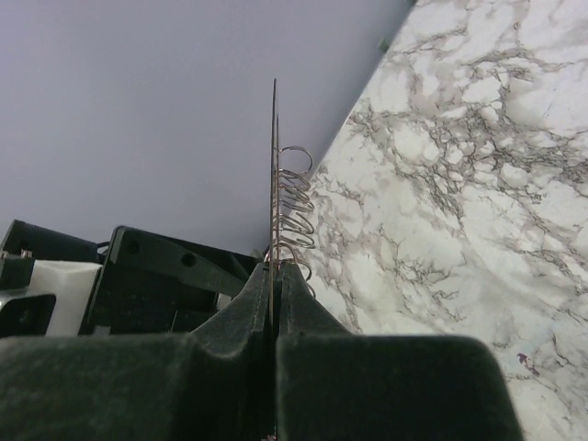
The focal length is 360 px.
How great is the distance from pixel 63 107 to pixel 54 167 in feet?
0.367

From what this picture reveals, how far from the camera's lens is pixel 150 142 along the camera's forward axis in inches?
26.90

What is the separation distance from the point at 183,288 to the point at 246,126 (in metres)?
0.561

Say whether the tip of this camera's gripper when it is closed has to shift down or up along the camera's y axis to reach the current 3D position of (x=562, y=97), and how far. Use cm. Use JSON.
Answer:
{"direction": "up", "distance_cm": 16.2}

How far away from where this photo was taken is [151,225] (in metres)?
0.759

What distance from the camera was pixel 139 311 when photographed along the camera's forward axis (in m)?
0.222

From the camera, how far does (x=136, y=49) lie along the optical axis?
60.8 cm

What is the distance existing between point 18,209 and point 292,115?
0.551m

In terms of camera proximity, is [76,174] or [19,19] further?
[76,174]

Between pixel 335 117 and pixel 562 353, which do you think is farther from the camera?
pixel 335 117

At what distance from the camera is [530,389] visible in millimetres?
343

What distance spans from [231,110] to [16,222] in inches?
20.27

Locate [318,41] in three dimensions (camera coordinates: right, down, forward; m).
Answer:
(0.043, -0.360, 0.711)

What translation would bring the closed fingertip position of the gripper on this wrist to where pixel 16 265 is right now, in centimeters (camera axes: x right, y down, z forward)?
(-14.0, 0.3, 3.6)

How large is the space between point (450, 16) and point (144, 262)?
2.075 feet

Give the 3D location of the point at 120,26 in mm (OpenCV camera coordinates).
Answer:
(-289, -324, 585)

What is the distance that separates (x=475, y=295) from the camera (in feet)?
1.362

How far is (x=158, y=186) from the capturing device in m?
0.728

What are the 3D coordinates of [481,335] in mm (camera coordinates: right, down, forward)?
(205, 125, 396)

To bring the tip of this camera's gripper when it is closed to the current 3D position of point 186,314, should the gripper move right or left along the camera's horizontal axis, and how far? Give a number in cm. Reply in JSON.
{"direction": "left", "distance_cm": 6.8}

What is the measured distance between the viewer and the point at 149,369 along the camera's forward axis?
0.101ft

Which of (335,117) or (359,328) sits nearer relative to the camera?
(359,328)

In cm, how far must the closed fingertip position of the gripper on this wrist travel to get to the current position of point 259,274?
2.5

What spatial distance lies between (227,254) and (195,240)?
58.7 cm

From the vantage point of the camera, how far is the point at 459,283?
0.435m

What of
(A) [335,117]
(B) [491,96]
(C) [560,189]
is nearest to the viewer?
(C) [560,189]

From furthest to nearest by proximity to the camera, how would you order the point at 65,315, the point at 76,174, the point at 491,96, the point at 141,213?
the point at 141,213 > the point at 76,174 > the point at 491,96 > the point at 65,315
